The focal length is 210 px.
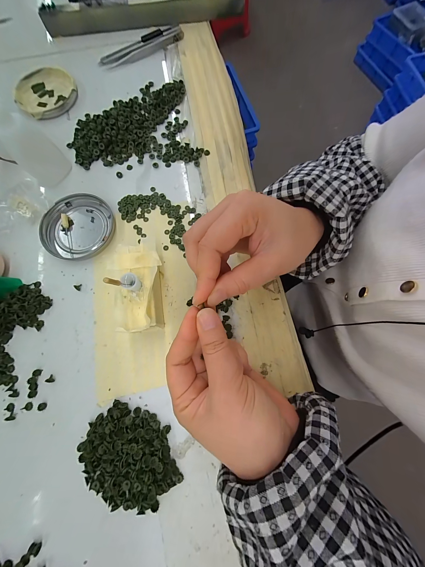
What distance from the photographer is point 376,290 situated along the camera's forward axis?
188 mm

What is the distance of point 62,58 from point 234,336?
1.504 ft

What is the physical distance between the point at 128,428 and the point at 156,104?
37.5 cm

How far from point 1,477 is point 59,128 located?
0.384m

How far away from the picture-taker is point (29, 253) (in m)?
0.237

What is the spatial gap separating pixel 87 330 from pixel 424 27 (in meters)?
2.172

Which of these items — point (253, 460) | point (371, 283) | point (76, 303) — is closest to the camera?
point (253, 460)

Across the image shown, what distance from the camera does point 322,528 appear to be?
0.354 feet

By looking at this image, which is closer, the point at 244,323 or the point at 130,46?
the point at 244,323

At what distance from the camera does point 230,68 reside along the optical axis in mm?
814

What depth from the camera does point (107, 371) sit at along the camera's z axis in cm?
20.5

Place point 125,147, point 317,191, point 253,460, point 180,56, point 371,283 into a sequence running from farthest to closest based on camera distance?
point 180,56 > point 125,147 > point 371,283 > point 317,191 > point 253,460

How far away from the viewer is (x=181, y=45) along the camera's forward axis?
30.5 centimetres

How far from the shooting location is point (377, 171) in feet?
0.777

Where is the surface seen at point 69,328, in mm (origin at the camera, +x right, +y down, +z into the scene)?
(-146, 46, 215)

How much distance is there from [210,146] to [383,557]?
0.362 meters

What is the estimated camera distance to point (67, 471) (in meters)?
0.183

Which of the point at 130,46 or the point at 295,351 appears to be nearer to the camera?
the point at 295,351

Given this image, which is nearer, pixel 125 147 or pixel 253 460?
pixel 253 460

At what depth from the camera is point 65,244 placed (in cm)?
23.7

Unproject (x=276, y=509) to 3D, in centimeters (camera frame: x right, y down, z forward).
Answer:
(3.1, 11.0, 10.2)

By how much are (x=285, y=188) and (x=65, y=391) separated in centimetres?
27.7

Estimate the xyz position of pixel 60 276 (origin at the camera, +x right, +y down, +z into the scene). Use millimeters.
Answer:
(-165, -8, 229)
